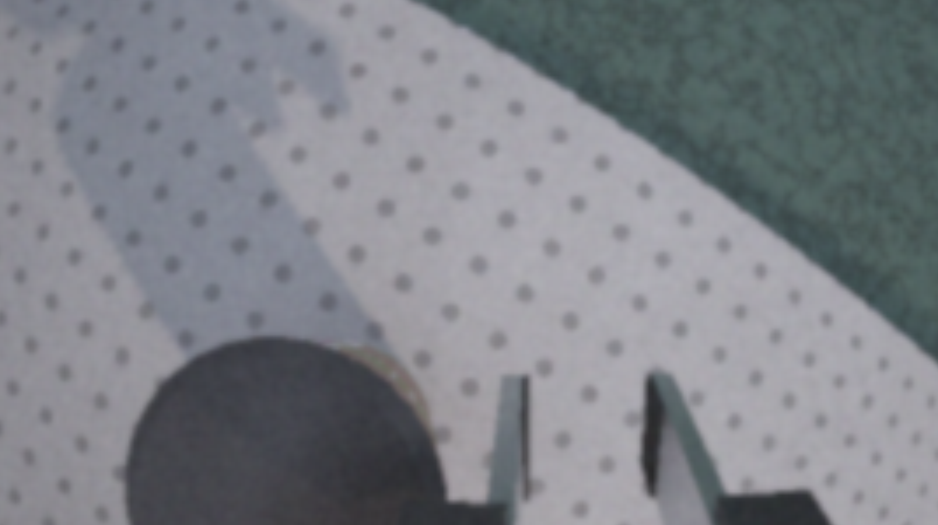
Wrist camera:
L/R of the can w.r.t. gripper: left
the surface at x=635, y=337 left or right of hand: right
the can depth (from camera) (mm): 105
